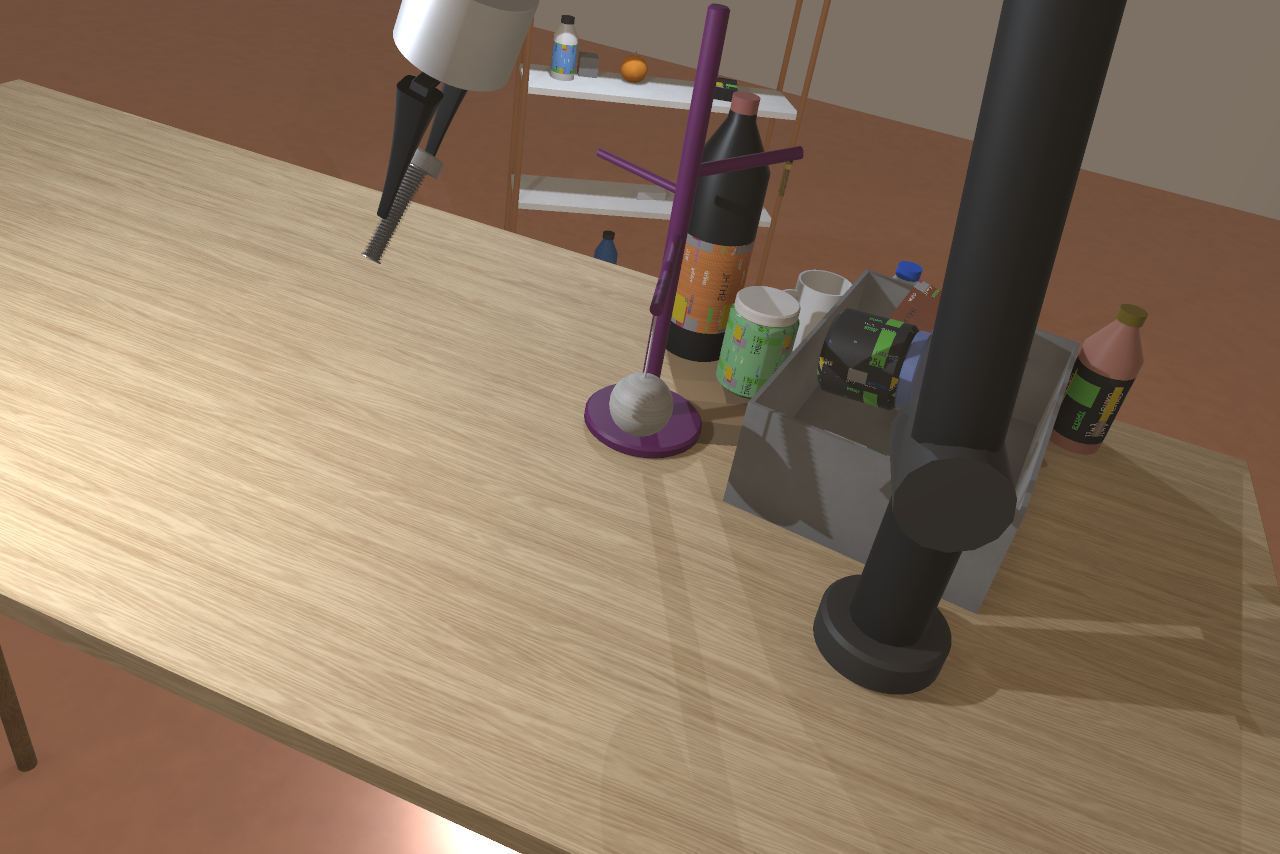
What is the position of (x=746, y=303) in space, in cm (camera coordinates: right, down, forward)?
(11.9, -13.8, 110.6)

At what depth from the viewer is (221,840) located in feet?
5.059

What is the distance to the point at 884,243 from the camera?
391.7 cm

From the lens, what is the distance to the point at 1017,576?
96.5cm

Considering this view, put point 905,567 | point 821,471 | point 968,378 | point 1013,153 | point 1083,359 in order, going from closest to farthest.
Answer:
point 1013,153
point 968,378
point 905,567
point 821,471
point 1083,359

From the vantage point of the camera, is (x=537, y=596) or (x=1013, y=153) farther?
(x=537, y=596)

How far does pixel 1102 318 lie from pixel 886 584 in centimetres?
327.4

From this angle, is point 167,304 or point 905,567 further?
point 167,304

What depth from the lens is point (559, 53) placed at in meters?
2.213

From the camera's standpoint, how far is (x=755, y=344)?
110.8cm

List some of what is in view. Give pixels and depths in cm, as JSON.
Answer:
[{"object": "bolt", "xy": [403, 197], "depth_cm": 70.6}, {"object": "bottle", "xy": [719, 237], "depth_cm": 111.4}]

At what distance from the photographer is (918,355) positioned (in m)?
0.953

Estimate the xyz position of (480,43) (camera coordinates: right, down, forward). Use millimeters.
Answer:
(-95, -228, 589)

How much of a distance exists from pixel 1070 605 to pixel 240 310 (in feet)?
3.107

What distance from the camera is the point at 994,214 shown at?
0.609m

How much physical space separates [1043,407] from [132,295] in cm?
107.5

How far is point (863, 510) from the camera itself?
918 millimetres

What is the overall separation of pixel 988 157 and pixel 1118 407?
64.9 centimetres
